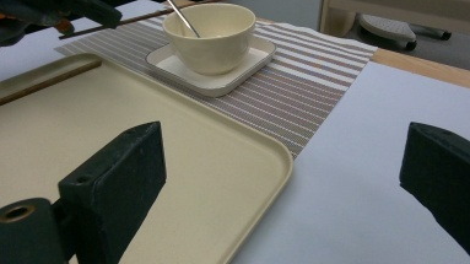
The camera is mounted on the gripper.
need width of the bowl @ column 212, row 53
Report lengths in millimeters. A rough figure will do. 100 millimeters
Tell me how far into the scene the bowl @ column 212, row 53 sits, measured from the camera. Report lengths in millimeters. A rough figure will do. 321 millimeters
